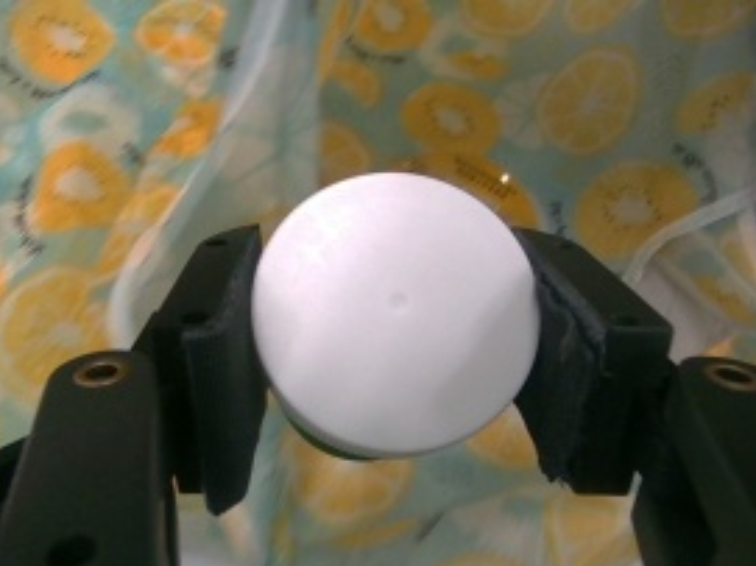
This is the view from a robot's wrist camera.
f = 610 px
the white cap seen at [397, 310] width estimate ... 4cm
the white cap seen at [397, 310] distance to camera ... 8cm
